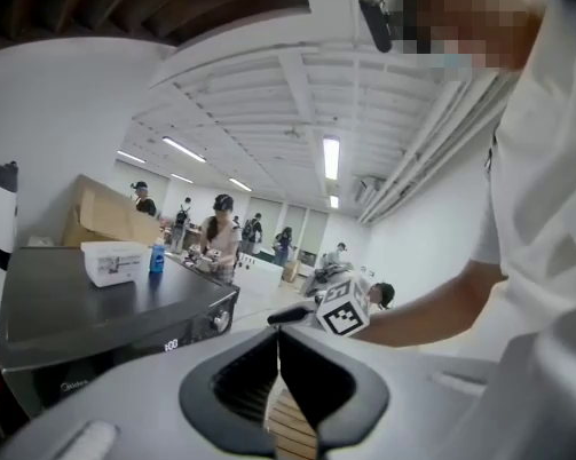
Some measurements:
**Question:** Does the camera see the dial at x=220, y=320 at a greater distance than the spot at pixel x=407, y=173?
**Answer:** Nope.

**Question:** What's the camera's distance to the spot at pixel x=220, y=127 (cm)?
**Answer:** Around 269.7 centimetres.

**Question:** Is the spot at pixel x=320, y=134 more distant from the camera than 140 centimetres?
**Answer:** Yep.

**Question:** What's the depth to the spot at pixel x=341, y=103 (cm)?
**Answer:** Somewhere near 166.9 centimetres.

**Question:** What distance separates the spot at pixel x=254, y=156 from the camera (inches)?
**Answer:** 144.4 inches, roughly.

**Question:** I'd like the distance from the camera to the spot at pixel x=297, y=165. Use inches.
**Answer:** It's about 144.2 inches away.

